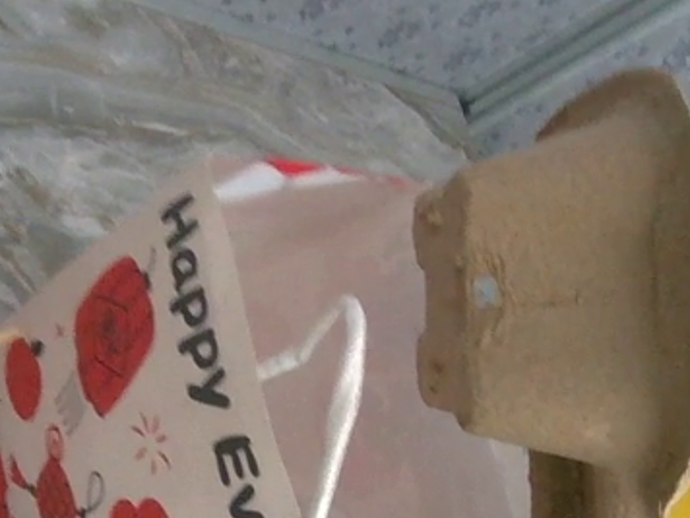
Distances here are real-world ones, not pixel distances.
Please compute the straight-line distance between the point at x=241, y=43 and the point at x=159, y=37. No need to be exact. Answer: around 4 inches
How far is the point at x=530, y=350 from me, looking through this camera? No need to be exact. Answer: around 7 inches
Work out how much farther the point at x=163, y=2 lies from the camera than the point at x=53, y=387 does. No need to be exact. Answer: around 14 inches
What distance separates the point at x=547, y=286 from the point at x=53, y=387? No need to be exact. Answer: around 8 inches
Depth estimate for the point at x=159, y=37, please. No need to be exact. Answer: around 24 inches
What is the Euclidean distance between the point at x=152, y=129 and the point at x=530, y=350? No need to be exact. Answer: around 18 inches
how far away is the point at x=241, y=43 from the camera in this shot
No need to be exact. Answer: around 27 inches
Say the depth of the point at x=547, y=286. No need to be exact. Answer: around 7 inches
